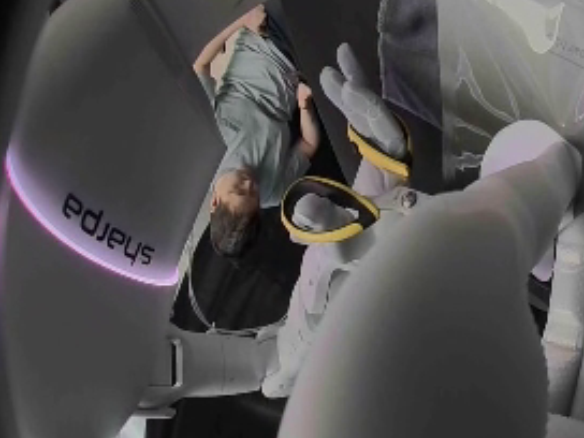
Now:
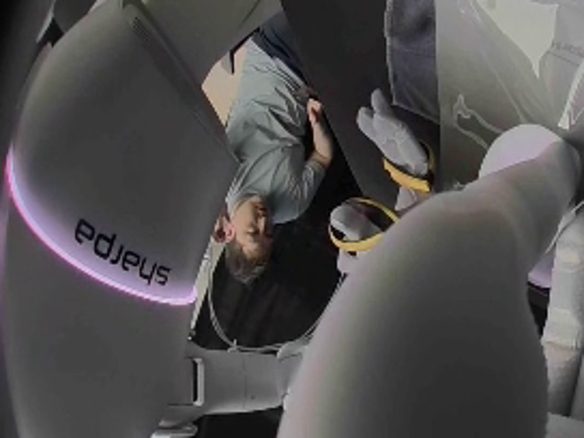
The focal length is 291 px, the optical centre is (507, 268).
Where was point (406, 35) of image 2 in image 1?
[399, 32]
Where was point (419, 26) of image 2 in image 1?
[412, 24]
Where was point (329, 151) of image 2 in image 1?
[315, 139]
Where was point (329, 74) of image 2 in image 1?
[321, 62]
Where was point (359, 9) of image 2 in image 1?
[354, 1]
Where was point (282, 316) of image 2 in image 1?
[262, 302]
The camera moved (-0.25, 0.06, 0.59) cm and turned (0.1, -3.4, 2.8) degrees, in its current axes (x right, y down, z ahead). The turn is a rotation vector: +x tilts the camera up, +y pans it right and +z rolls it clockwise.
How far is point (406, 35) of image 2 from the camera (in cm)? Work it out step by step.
Match in image 1: (399, 32)
Lens distortion: too large to triangulate
Estimated depth ≈ 24.2 cm
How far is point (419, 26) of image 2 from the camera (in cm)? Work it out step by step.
Match in image 1: (412, 24)
Lens distortion: too large to triangulate
Estimated depth ≈ 23.0 cm
